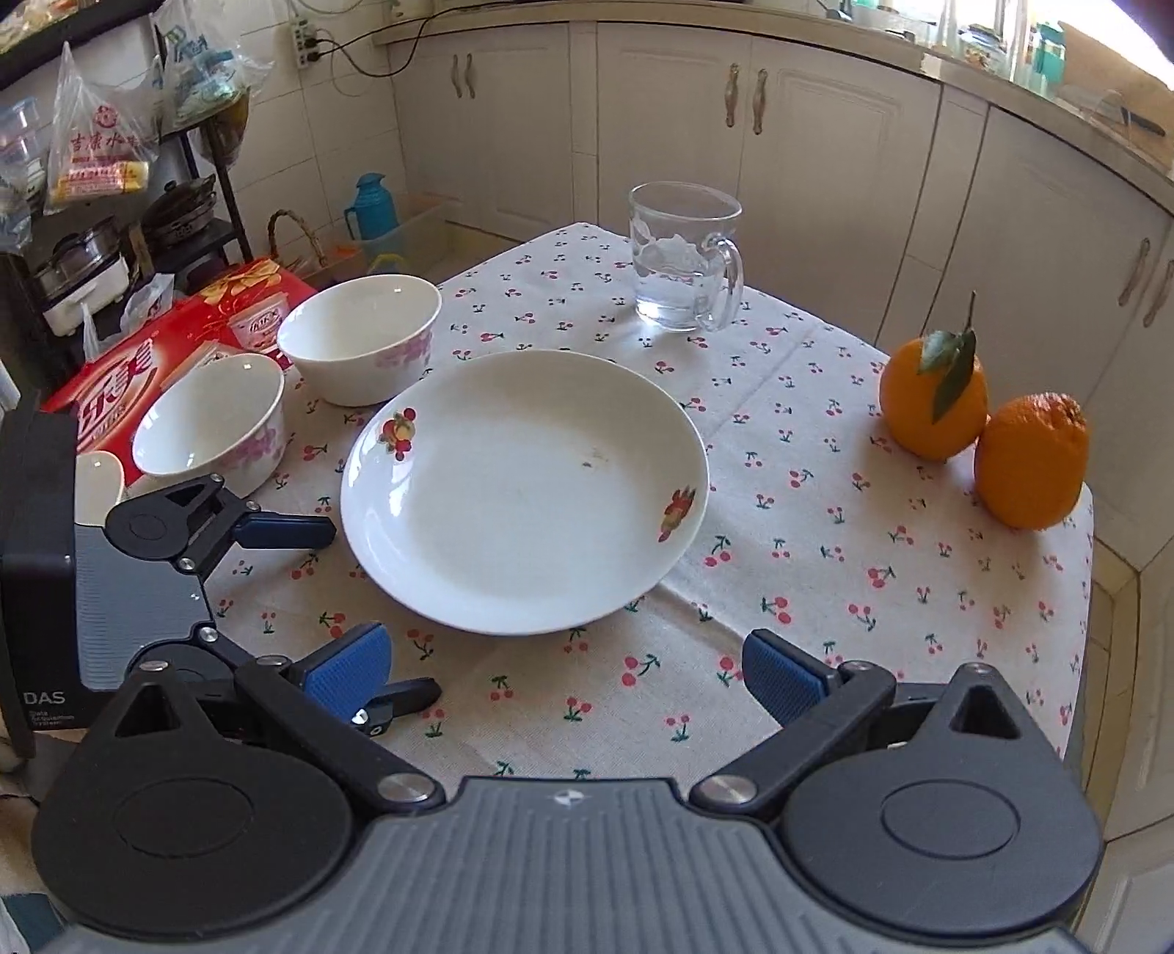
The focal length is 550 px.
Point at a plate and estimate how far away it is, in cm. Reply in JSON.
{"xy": [523, 492], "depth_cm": 29.3}
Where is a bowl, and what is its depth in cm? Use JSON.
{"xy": [360, 339], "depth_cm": 35.9}
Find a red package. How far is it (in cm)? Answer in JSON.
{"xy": [111, 392], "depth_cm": 43.1}
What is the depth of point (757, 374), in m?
0.354
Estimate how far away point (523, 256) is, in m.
0.472
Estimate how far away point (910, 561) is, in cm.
26.0
